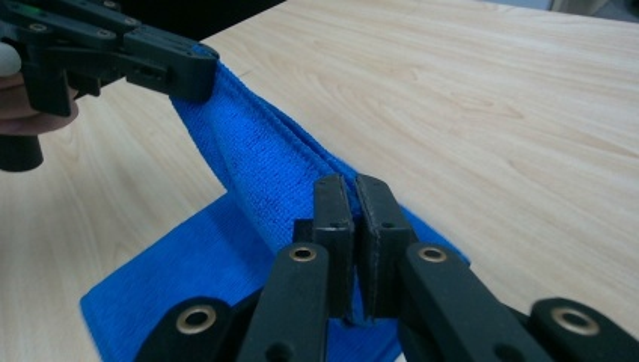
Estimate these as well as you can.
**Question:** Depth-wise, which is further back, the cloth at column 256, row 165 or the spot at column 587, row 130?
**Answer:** the spot at column 587, row 130

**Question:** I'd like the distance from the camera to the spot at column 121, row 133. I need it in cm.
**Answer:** 33.5 cm

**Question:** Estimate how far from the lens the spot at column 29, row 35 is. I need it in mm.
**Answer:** 129 mm

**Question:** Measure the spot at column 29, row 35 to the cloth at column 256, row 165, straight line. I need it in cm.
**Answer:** 10.3 cm

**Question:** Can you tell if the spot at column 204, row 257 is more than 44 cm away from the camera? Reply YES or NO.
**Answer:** NO

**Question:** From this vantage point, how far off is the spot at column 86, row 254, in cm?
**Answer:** 23.1 cm

